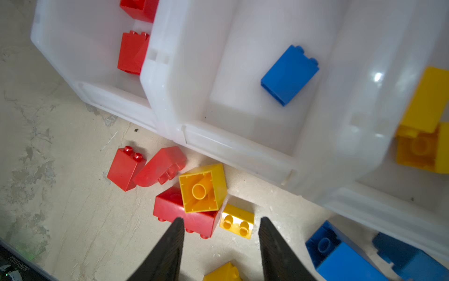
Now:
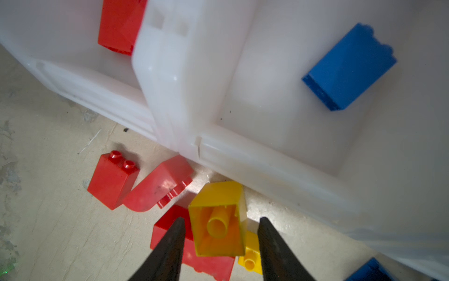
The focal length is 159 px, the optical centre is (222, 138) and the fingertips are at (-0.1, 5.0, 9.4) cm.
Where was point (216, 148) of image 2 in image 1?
[196, 132]
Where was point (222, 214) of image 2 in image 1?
[203, 181]
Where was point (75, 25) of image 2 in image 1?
[103, 57]
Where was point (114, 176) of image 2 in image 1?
[127, 164]
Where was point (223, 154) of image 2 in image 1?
[201, 137]
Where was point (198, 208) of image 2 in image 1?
[185, 177]
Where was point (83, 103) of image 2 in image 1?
[107, 109]
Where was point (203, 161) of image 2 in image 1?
[189, 145]
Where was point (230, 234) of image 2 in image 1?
[208, 195]
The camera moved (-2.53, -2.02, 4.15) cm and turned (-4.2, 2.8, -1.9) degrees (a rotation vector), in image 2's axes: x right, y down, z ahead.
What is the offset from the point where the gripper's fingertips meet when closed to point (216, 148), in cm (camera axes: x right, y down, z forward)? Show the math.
Same point in image 1: (196, 132)
Lens distortion: small
Without the rotation = (196, 132) rotated by (4.2, -2.8, 1.9) degrees = (188, 119)
Parallax in y = 119 − 148 = -29 px
Pixels from centre = 119 − 138 = -19 px
Depth = (focal length × move down − pixels from centre × move ahead) ÷ parallax = (159 × (-2.02) − (-19) × 4.15) ÷ (-29) = (-321.18 − (-78.85)) ÷ (-29) = -242.33 ÷ (-29) = 8.4 cm
Right of the camera = (x − centre x) × depth ÷ focal length = (216 − 222) × 8.4 ÷ 159 = -0.3 cm
Down from the camera = (y − centre y) × depth ÷ focal length = (148 − 138) × 8.4 ÷ 159 = 0.5 cm
From the fingertips = (right, down, depth) − fingertips = (-0.3, 0.5, 8.4) − (-0.1, 5.0, 9.4) = (-0.2, -4.5, -1.0) cm
Between the fingers? no
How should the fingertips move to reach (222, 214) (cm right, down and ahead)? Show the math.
Same point in image 1: (203, 181)
Lens distortion: small
Without the rotation = (203, 181) rotated by (4.2, -2.8, 1.9) degrees = (194, 168)
Parallax in y = 168 − 214 = -46 px
Pixels from centre = 168 − 138 = 30 px
Depth = (focal length × move down − pixels from centre × move ahead) ÷ parallax = (159 × (-2.02) − 30 × 4.15) ÷ (-46) = (-321.18 − 124.5) ÷ (-46) = -445.68 ÷ (-46) = 9.7 cm
Right of the camera ≈ 0.0 cm
Down from the camera ≈ 4.3 cm
From the fingertips = (right, down, depth) − fingertips = (0.0, 4.3, 9.7) − (-0.1, 5.0, 9.4) = (0.1, -0.7, 0.3) cm
Between the fingers? maybe
